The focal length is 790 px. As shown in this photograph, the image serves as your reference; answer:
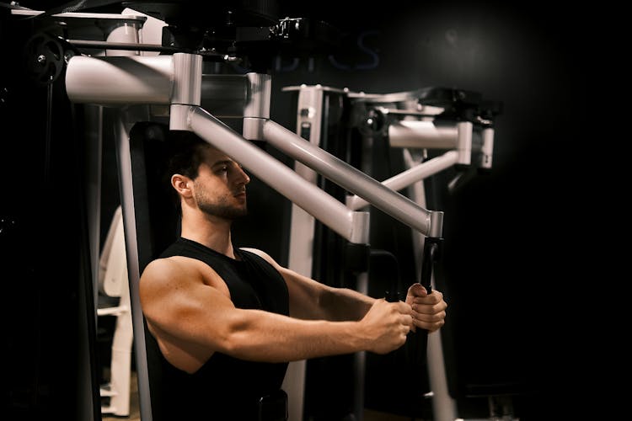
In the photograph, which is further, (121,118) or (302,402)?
(302,402)

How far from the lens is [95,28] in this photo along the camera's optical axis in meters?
2.04

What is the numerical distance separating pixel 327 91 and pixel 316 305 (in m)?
1.26

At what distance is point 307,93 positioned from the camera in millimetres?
3109

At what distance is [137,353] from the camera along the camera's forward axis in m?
1.88

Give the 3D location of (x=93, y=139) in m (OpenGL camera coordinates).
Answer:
(-0.54, 0.17, -1.93)

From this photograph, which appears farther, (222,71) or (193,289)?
(222,71)

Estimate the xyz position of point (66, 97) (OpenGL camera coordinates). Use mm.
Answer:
(-564, 257, -1783)

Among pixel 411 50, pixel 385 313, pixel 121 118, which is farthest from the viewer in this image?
pixel 411 50

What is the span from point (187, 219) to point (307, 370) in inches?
56.7

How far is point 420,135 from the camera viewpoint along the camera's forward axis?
3371mm

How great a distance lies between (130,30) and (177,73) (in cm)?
38

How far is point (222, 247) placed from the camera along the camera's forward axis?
6.27 feet

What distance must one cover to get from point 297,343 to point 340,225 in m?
0.31

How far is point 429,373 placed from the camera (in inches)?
137

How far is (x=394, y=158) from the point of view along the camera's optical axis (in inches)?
174

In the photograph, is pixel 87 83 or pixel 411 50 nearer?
pixel 87 83

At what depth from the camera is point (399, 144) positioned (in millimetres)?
3385

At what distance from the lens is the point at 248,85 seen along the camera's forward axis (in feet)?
5.75

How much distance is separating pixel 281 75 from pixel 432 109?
4.11 ft

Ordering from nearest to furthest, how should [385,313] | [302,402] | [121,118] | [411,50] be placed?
1. [385,313]
2. [121,118]
3. [302,402]
4. [411,50]

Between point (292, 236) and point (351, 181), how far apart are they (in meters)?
1.57

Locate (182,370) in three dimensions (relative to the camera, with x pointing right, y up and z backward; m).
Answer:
(-0.30, -0.36, -1.79)
